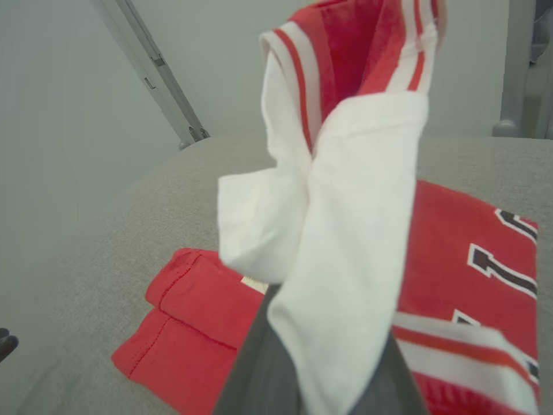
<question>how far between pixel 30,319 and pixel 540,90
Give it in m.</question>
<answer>Approx. 0.768 m</answer>
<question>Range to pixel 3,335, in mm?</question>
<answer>Approx. 243 mm</answer>
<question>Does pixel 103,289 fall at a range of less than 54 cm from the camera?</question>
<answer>Yes</answer>
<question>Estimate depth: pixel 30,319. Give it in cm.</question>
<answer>Approx. 32.9 cm</answer>
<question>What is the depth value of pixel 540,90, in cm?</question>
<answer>Approx. 40.5 cm</answer>
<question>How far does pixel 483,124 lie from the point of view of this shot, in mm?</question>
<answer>Approx. 494 mm</answer>
